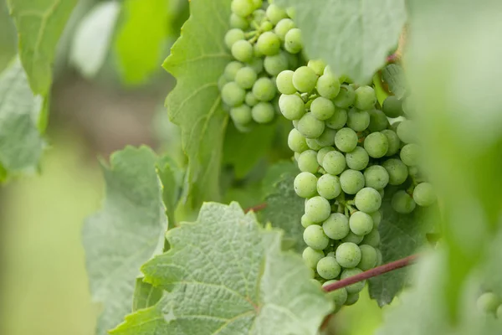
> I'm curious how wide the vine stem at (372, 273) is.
~0.3cm
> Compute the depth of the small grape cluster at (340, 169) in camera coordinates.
~44.1cm
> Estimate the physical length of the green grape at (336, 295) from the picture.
~1.2cm
